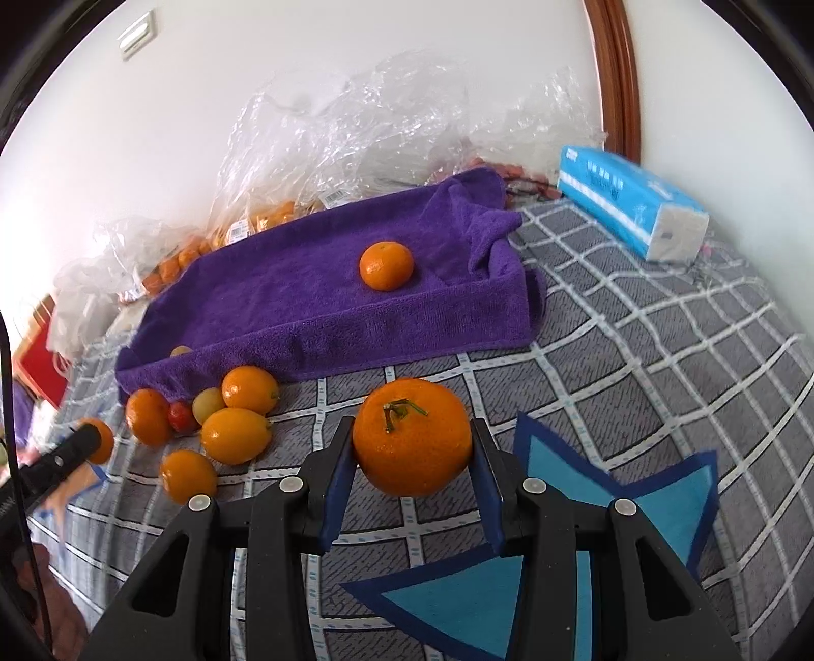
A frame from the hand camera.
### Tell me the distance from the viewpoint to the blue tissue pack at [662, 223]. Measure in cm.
Around 17.1 cm.

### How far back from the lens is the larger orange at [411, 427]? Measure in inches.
About 3.6 in.

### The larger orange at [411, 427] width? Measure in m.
Around 0.038 m across.

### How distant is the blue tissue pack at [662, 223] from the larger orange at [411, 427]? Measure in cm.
Roughly 24.0 cm in a straight line.

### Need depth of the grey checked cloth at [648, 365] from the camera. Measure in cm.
Maybe 13.5 cm.

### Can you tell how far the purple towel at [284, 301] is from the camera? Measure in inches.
Looks like 9.9 in.

